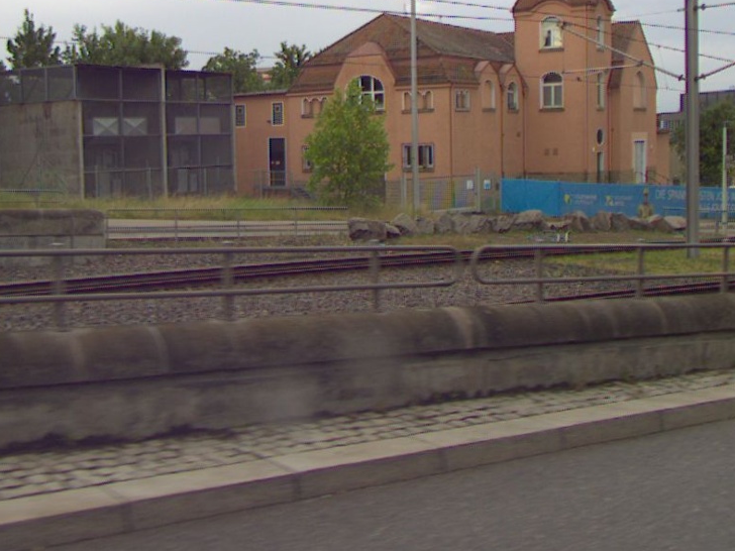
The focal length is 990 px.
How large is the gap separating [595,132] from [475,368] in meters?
65.1

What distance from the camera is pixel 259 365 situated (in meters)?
5.85

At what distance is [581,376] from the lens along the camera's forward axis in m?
7.71

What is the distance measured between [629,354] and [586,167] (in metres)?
61.6

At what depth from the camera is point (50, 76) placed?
155 feet

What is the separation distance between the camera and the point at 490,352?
23.3 feet

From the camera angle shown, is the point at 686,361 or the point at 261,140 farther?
the point at 261,140

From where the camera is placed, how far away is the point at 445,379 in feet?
22.5

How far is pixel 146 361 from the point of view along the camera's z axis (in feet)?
17.7

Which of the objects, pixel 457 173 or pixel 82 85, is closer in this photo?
pixel 82 85

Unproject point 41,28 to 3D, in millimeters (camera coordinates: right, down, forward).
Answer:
(-19641, -14326, 57263)

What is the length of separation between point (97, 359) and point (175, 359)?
18.6 inches

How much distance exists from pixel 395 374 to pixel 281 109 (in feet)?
193

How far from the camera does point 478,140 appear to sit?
207 ft

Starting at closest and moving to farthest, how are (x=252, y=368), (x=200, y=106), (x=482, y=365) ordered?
(x=252, y=368), (x=482, y=365), (x=200, y=106)

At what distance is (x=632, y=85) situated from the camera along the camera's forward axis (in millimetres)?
74868

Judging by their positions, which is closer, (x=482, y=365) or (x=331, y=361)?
(x=331, y=361)

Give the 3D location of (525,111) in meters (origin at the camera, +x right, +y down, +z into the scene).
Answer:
(10.32, -10.60, 68.68)

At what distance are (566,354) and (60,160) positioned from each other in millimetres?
43790

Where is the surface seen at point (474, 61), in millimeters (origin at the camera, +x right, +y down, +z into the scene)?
(6406, -12772, 62760)

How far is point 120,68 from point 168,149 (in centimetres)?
528

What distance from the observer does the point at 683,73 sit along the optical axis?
2677 cm

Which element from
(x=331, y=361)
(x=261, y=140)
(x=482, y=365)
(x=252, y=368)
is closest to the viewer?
(x=252, y=368)
